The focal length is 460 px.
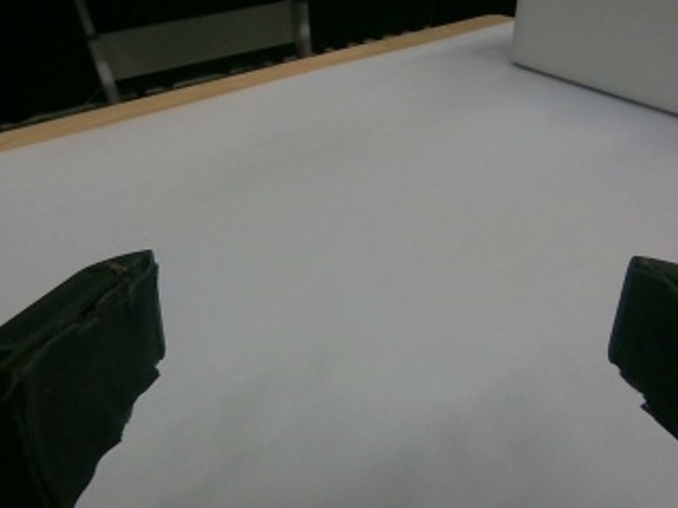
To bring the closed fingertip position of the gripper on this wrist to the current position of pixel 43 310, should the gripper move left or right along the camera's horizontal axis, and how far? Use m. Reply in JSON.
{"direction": "left", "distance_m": 0.053}

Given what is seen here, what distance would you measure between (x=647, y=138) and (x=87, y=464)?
0.398m

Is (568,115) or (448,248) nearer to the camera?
(448,248)

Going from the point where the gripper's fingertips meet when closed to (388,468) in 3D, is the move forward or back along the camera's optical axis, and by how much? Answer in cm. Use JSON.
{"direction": "forward", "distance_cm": 4.6}

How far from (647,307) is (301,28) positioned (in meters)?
1.929

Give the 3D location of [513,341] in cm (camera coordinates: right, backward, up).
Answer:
(7.6, -20.0, -3.8)

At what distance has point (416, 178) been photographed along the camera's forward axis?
1.000 feet

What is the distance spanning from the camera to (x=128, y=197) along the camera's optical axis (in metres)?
0.298

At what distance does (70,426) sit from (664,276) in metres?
0.096

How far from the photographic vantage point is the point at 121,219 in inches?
11.02

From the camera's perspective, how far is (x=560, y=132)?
35.0 centimetres

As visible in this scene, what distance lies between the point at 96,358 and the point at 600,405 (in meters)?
0.179

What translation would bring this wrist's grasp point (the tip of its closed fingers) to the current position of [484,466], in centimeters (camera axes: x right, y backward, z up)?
(4.0, -4.6, -6.7)

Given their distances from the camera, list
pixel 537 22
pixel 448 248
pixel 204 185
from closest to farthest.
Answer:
pixel 448 248 < pixel 204 185 < pixel 537 22

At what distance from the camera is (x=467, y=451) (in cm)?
16.4

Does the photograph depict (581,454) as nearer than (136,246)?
Yes

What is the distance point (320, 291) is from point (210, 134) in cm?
20.0

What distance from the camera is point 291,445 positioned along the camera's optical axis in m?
0.168

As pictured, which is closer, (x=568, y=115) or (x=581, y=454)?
(x=581, y=454)

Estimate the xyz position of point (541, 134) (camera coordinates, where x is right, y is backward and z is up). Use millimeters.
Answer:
(155, -349, 91)

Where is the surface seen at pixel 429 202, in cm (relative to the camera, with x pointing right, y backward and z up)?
(5.5, -28.3, 3.2)

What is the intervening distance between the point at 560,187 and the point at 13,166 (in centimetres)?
38.3

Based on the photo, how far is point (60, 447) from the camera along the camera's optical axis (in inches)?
2.39

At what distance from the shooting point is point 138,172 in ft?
1.060

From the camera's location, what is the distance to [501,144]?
33.7cm

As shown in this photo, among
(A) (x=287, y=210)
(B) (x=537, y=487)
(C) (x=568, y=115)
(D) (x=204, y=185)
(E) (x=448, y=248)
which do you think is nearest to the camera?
(B) (x=537, y=487)

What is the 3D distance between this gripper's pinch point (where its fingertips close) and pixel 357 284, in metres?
0.117
